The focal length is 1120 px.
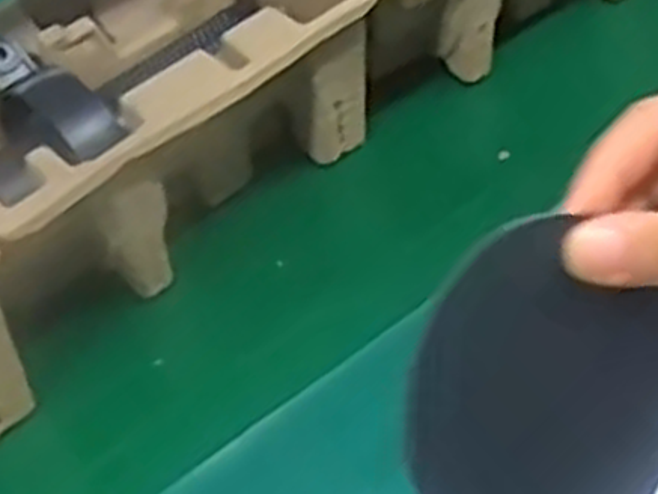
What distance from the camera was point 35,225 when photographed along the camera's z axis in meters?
0.484

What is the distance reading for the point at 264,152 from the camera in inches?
24.83

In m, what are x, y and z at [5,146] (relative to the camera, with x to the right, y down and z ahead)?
(-0.167, -0.053, 0.598)

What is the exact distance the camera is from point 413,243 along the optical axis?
2.114ft

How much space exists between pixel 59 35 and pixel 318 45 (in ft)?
0.424

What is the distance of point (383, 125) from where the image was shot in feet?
2.122

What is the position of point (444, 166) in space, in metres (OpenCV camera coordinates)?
(0.069, -0.048, 0.664)

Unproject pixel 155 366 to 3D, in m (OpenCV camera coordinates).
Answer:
(-0.086, 0.059, 0.585)

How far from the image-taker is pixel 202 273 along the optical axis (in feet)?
1.939

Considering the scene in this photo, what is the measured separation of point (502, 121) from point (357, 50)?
13.5 cm

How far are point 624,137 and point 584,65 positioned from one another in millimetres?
420

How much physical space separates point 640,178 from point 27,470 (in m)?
0.367

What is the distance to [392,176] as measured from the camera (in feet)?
2.124

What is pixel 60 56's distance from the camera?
1.875 feet

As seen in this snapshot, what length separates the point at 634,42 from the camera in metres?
0.711

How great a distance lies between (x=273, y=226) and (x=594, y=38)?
254 millimetres

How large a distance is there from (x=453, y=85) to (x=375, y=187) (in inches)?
3.33

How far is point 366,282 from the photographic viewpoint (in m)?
0.625
